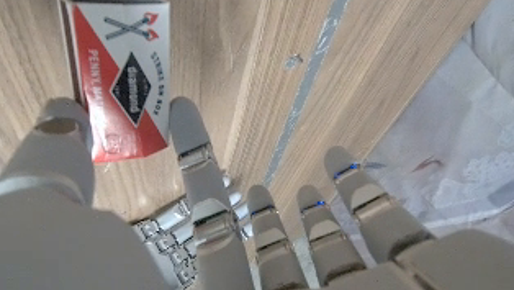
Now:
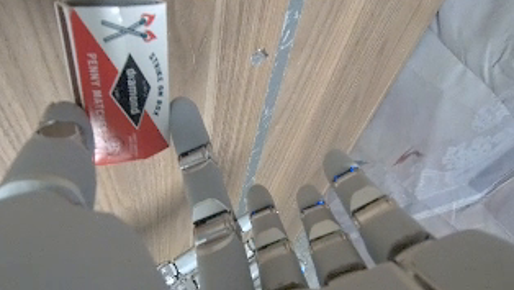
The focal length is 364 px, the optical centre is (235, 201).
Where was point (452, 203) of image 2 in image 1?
[469, 216]
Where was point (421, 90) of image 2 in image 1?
[448, 100]
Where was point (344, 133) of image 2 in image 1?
[365, 136]
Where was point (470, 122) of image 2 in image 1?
[496, 136]
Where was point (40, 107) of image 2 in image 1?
hidden
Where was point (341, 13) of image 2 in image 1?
[378, 22]
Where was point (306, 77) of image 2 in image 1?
[337, 82]
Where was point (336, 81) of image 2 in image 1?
[365, 86]
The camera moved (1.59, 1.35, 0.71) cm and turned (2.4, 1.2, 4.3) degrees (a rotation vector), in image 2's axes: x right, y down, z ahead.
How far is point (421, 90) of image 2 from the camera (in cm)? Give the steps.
In image 1: (448, 100)
Lens distortion: small, but non-square pixels can throw off triangulation
Depth ≈ 51.6 cm
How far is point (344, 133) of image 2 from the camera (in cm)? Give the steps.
In image 1: (365, 136)
Lens distortion: small, but non-square pixels can throw off triangulation
Depth ≈ 58.6 cm
